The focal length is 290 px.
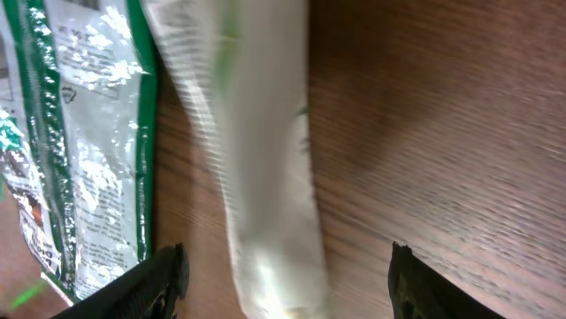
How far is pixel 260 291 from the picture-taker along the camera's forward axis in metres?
0.162

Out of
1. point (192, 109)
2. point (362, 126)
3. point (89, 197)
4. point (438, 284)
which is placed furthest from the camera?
point (89, 197)

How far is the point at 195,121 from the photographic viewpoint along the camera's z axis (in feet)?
0.456

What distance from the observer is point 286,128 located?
0.398 ft

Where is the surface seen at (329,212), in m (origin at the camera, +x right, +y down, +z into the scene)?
(0.023, 0.025, 0.134)

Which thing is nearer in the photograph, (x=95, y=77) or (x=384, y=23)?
(x=384, y=23)

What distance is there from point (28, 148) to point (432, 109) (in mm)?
200

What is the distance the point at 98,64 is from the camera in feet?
0.417

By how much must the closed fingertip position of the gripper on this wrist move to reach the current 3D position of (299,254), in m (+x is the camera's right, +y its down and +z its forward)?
(0.010, 0.014, 0.051)

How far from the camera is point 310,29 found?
10.7 centimetres

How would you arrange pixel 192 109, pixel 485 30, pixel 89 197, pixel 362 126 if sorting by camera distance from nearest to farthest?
1. pixel 485 30
2. pixel 362 126
3. pixel 192 109
4. pixel 89 197

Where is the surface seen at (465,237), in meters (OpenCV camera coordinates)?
(0.076, 0.033, 0.117)

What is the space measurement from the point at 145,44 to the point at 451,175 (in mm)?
135

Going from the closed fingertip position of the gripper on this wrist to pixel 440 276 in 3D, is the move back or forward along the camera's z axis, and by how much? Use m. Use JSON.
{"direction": "back", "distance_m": 0.023}

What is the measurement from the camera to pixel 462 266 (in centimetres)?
12.3

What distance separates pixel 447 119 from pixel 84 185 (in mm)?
178

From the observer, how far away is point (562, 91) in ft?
0.293

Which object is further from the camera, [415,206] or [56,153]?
[56,153]

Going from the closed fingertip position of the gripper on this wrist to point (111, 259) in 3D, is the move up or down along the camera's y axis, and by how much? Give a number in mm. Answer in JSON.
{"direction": "down", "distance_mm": 26}

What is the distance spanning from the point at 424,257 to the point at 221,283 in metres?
0.119

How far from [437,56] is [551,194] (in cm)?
6.4

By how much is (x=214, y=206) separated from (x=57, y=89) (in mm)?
96

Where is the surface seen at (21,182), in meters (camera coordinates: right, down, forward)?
(-0.152, 0.014, 0.167)

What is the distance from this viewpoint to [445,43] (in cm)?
9.5

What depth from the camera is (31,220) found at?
182 millimetres

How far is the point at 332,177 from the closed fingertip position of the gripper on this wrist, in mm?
47

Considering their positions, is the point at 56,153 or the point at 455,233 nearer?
the point at 455,233
